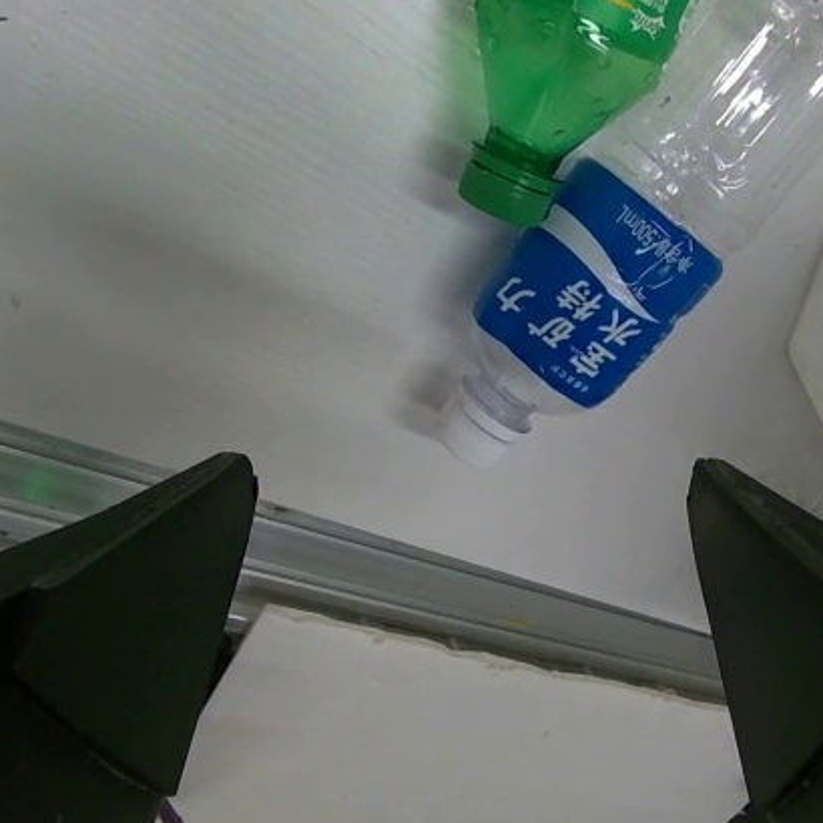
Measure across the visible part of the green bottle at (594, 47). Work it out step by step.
Actual size ≈ 5.9 cm
Edge pixels: (477, 1), (660, 74)
Size in the image = √((660 - 477)² + (74 - 1)²) = 197 px
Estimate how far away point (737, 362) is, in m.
0.366
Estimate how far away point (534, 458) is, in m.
0.361
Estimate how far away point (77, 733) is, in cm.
9.0
